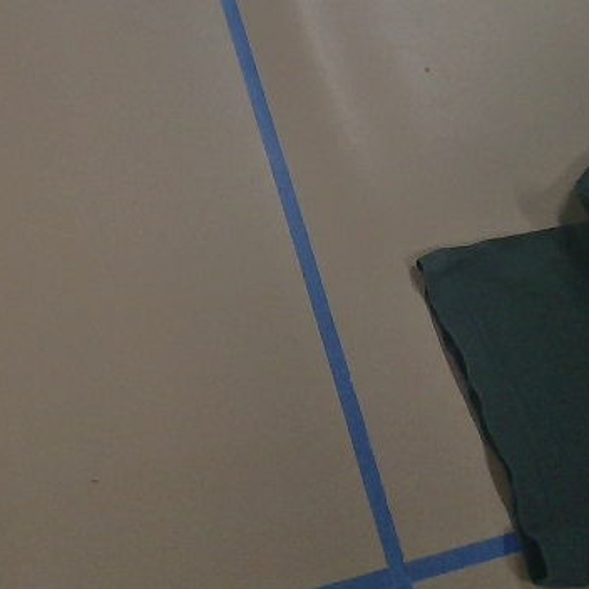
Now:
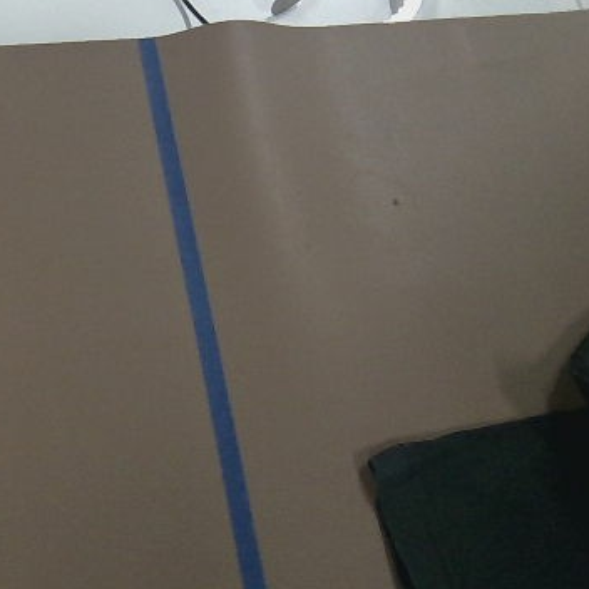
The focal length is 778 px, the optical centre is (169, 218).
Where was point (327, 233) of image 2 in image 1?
[372, 93]
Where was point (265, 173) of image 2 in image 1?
[319, 48]
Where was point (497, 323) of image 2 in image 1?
[516, 160]
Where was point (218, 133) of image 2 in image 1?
[278, 17]
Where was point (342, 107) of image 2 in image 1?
out of view
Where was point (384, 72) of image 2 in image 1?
out of view
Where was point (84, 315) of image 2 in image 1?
[184, 160]
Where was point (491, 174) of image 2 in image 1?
[505, 44]
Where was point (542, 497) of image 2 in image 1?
[557, 289]
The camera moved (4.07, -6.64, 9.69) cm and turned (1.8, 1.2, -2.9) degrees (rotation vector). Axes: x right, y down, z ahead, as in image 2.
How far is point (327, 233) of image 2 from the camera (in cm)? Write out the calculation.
Match in image 1: (372, 93)
Lens distortion: small
With the camera's turn undone = (372, 93) rotated by (-1.8, -1.2, 2.9) degrees = (359, 128)
Disparity in y = 128 - 233 = -105 px
Pixels from centre = 128 - 218 = -90 px
Depth = (focal length * move down - pixels from centre * move ahead) / disparity = (778 * (-6.64) - (-90) * 9.69) / (-105) = (-5165.92 - (-872.1)) / (-105) = -4293.82 / (-105) = 40.9 cm
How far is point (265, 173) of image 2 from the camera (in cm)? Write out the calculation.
Match in image 1: (319, 48)
Lens distortion: small
With the camera's turn undone = (319, 48) rotated by (-1.8, -1.2, 2.9) degrees = (309, 81)
Disparity in y = 81 - 173 = -92 px
Pixels from centre = 81 - 218 = -137 px
Depth = (focal length * move down - pixels from centre * move ahead) / disparity = (778 * (-6.64) - (-137) * 9.69) / (-92) = (-5165.92 - (-1327.53)) / (-92) = -3838.39 / (-92) = 41.7 cm
